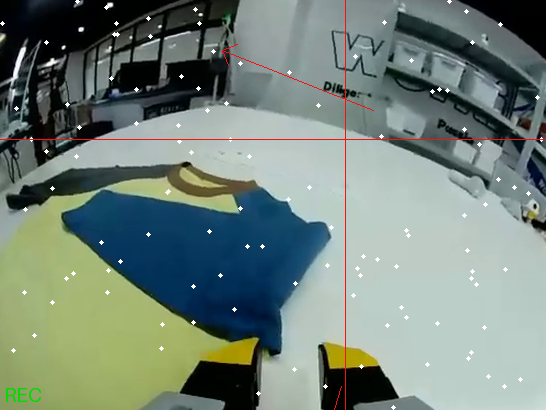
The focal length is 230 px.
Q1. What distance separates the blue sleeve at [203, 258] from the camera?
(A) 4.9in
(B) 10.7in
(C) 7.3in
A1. (C)

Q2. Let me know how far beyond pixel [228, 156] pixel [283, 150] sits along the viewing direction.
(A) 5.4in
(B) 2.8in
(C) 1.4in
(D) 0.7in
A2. (B)

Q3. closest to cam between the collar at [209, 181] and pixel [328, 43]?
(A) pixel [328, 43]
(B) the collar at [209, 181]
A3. (B)

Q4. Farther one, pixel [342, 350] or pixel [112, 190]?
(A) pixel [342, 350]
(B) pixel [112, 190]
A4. (B)

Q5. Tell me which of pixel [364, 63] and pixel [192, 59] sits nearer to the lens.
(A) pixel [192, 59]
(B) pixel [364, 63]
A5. (B)

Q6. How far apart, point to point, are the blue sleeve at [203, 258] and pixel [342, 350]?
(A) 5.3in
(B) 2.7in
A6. (A)

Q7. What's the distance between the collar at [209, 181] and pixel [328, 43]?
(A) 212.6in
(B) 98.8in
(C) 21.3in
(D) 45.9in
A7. (B)

